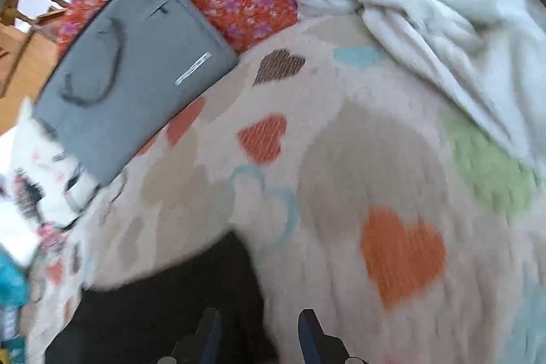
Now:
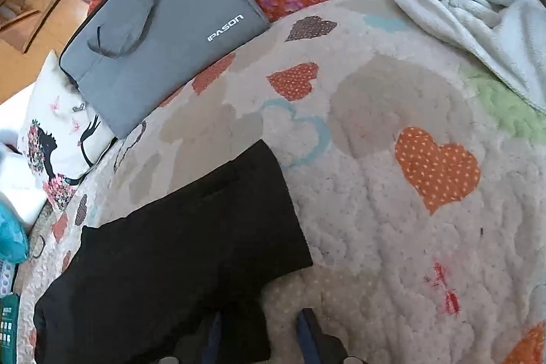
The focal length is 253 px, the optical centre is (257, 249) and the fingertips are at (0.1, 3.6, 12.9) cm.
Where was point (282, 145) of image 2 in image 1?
[253, 226]
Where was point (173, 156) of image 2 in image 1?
[154, 223]
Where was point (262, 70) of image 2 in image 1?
[231, 124]
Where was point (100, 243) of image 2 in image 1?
[99, 307]
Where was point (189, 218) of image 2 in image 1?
[175, 295]
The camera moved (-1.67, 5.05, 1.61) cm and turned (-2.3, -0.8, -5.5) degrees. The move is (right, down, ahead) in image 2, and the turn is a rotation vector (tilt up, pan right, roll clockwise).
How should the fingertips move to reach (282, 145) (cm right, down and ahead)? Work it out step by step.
Match in image 1: (253, 226)
Lens distortion: too large to triangulate
Depth ≈ 17.7 cm
Right of the camera ≈ 1.9 cm
Down from the camera ≈ -7.8 cm
From the fingertips = (right, down, depth) − fingertips = (1.9, -7.8, 17.7) − (0.1, 3.6, 12.9) = (1.8, -11.4, 4.8) cm
Is that point where the fingertips would close? no
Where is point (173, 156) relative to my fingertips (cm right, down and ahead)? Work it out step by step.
Match in image 1: (154, 223)
Lens distortion: too large to triangulate
Depth ≈ 25.8 cm
Right of the camera ≈ -9.4 cm
Down from the camera ≈ -10.4 cm
From the fingertips = (right, down, depth) − fingertips = (-9.4, -10.4, 25.8) − (0.1, 3.6, 12.9) = (-9.5, -14.0, 12.9) cm
Is that point where the fingertips would close? no
